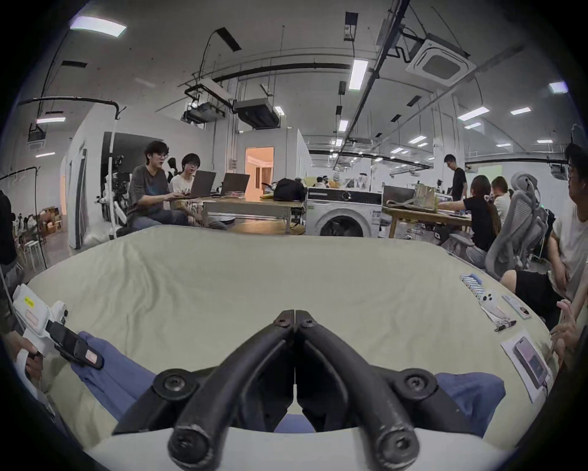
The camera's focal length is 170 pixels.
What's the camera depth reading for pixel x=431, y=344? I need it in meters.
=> Around 0.22 m.
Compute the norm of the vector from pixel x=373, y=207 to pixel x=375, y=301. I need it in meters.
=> Around 1.00 m.
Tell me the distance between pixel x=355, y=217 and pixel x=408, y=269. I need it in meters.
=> Around 0.76 m.
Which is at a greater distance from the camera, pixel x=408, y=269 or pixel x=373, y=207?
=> Pixel x=373, y=207.
